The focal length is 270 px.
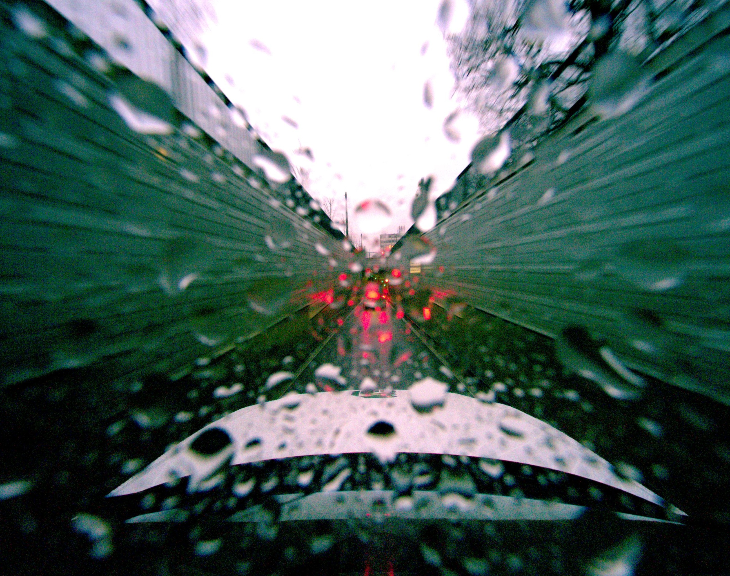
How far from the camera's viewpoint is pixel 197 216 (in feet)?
10.9

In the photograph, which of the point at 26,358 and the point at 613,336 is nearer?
the point at 26,358

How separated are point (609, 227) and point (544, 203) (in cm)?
130

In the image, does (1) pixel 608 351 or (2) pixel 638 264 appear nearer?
(2) pixel 638 264

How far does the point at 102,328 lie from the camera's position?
2.14 m

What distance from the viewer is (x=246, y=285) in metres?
4.61

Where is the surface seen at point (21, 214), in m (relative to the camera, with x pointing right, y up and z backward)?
(-2.14, 0.44, -1.68)

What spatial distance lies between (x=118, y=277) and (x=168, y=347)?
0.87m

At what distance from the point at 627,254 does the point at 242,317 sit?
508 centimetres

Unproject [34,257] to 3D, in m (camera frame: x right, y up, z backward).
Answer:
(-2.11, 0.18, -1.72)

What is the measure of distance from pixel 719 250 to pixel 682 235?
0.30 metres

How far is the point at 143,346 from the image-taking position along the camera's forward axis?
250 centimetres

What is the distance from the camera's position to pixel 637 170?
9.03 feet

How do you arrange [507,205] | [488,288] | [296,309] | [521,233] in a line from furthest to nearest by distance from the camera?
[296,309], [488,288], [507,205], [521,233]

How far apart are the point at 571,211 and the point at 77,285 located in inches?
205

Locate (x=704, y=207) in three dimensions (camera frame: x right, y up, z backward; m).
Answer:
(2.70, 0.63, -2.20)

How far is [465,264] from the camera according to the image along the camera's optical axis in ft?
25.9

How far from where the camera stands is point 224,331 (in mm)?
3860

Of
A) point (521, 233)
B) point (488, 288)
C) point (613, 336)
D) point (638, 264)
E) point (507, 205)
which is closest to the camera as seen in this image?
point (638, 264)

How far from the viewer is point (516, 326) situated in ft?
17.2

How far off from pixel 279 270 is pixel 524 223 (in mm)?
5065

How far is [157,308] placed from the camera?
2672 millimetres

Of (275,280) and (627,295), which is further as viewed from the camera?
(275,280)
